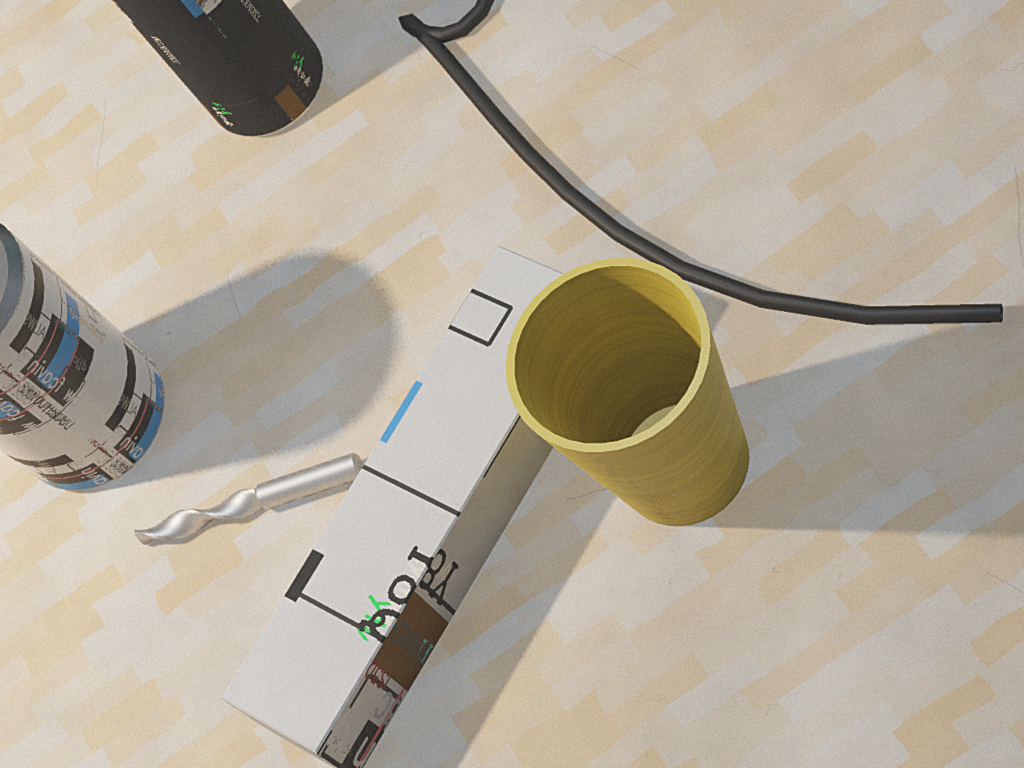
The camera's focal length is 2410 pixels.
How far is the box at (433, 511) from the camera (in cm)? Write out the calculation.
True span ≈ 5.6 cm
Endpoints: (362, 469), (492, 547)
Span in pixels = √((492 − 362)² + (547 − 469)²) = 152 px
Distance from the camera = focal length × true span / span in pixels = 2410 × 5.6 / 152 = 88.8 cm
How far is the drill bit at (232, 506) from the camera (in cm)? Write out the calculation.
True span ≈ 9.5 cm
Endpoints: (137, 538), (362, 463)
Span in pixels = √((362 − 137)² + (538 − 463)²) = 237 px
Distance from the camera = focal length × true span / span in pixels = 2410 × 9.5 / 237 = 96.6 cm
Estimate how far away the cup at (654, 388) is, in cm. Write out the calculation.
True span ≈ 6.7 cm
Endpoints: (533, 429), (722, 366)
Span in pixels = √((722 − 533)² + (429 − 366)²) = 199 px
Distance from the camera = focal length × true span / span in pixels = 2410 × 6.7 / 199 = 81.1 cm
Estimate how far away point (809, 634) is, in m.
0.840
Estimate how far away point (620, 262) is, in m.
0.811
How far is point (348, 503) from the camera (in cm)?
87.8
